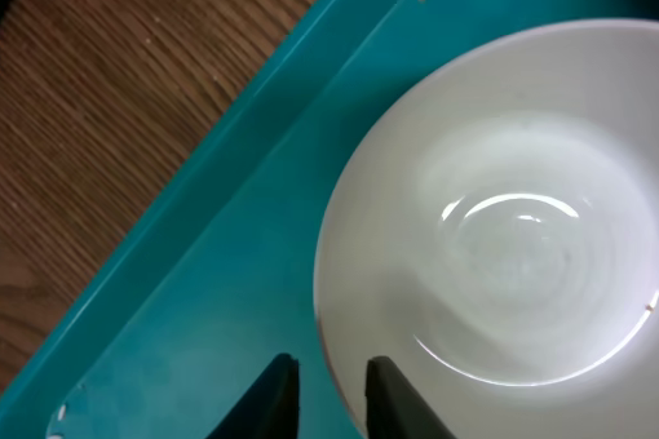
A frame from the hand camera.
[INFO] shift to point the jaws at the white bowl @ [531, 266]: right by 6.2cm / up by 0.5cm
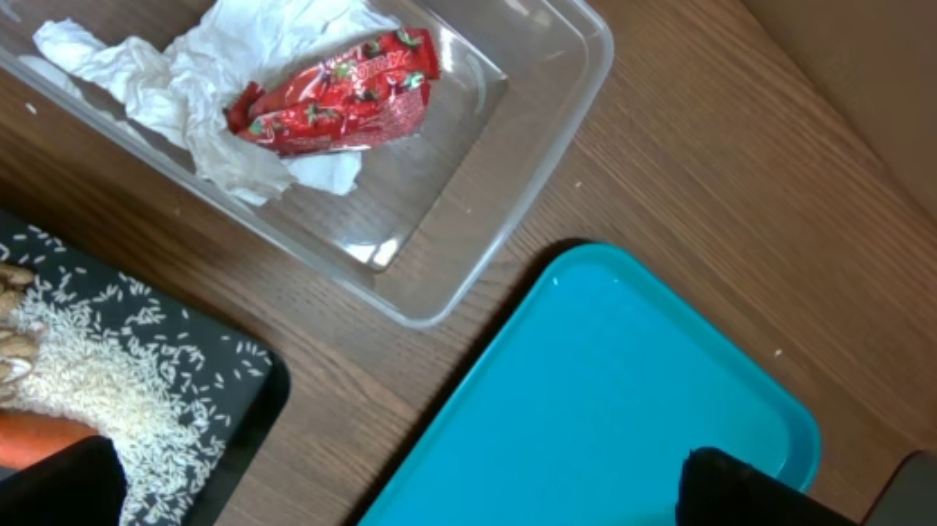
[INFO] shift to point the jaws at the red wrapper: left by 2.8cm / up by 1.1cm
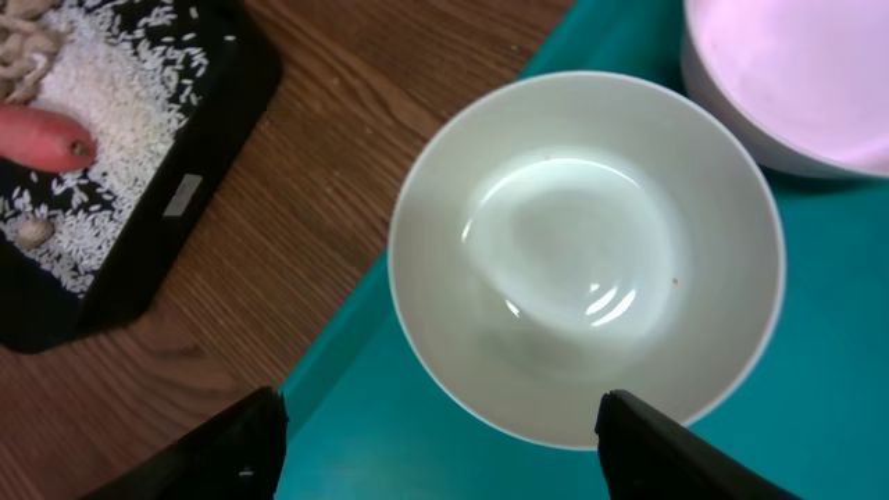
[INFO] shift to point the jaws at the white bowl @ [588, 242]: right by 5.7cm / up by 0.1cm
